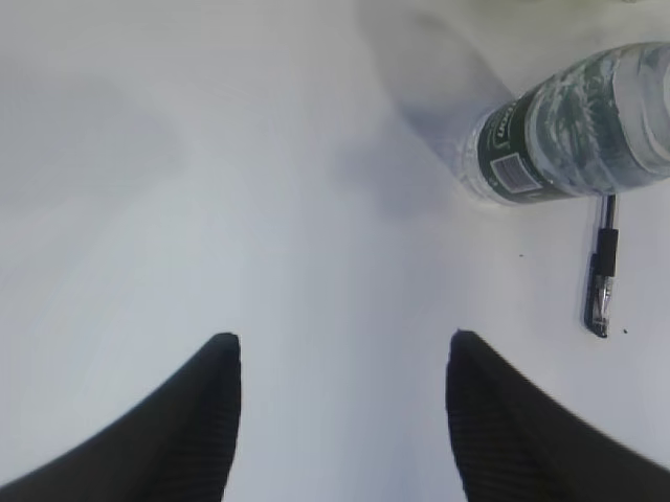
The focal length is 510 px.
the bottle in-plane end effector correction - Right 96 mm, up 37 mm.
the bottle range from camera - 204 mm.
